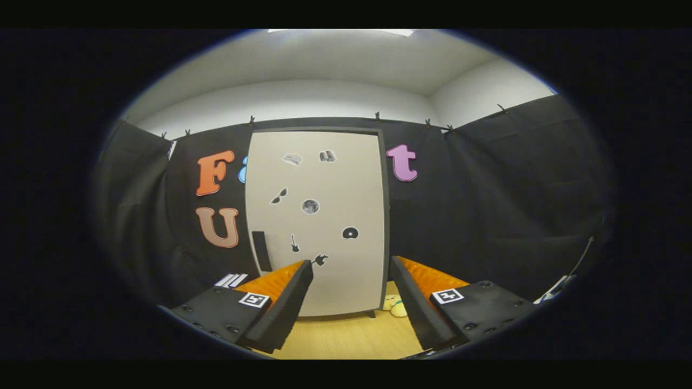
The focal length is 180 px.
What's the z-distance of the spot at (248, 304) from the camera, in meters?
Its depth is about 0.064 m.
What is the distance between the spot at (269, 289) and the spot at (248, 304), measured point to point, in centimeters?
approx 2.8 cm
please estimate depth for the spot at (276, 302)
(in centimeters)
Around 7.8 cm.
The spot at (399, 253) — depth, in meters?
1.132 m.
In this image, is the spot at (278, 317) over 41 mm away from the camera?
Yes
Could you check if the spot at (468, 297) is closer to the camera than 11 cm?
Yes
